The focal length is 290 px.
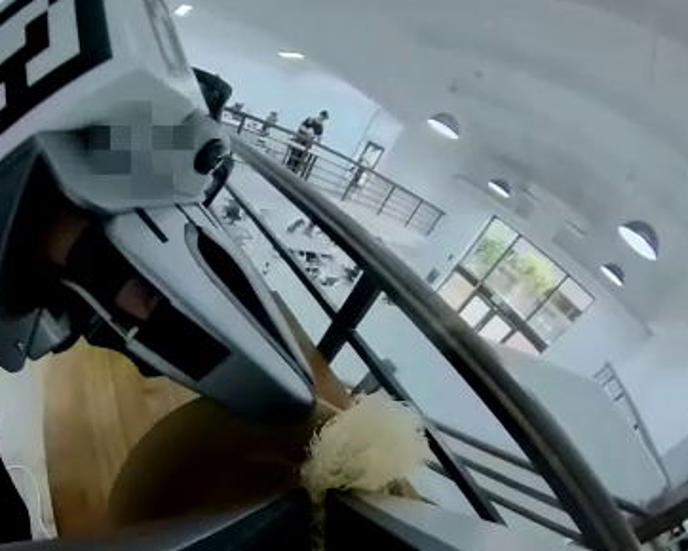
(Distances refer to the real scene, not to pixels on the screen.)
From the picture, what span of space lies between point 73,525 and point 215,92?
3.036 ft

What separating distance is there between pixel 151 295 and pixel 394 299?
24.82 inches

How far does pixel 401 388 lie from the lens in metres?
0.662

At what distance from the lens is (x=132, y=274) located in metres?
0.078

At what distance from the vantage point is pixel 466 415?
6.199 feet

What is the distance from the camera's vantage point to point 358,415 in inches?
4.14

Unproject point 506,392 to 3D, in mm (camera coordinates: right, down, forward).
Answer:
(311, 204, 471)

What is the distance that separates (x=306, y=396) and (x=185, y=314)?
0.061m

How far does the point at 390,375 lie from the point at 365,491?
642 millimetres

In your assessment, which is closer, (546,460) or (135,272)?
(135,272)

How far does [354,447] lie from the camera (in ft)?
0.312

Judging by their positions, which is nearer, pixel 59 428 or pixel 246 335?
pixel 246 335

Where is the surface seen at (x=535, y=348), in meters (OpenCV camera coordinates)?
(4.657, 1.538, 6.145)

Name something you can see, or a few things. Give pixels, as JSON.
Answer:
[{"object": "dark brown rounded bowl", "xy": [191, 472]}]

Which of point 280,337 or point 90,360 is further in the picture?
point 90,360

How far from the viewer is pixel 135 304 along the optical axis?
0.081m

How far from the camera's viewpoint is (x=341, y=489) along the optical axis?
0.086 metres

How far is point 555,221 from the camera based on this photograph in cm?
566.2
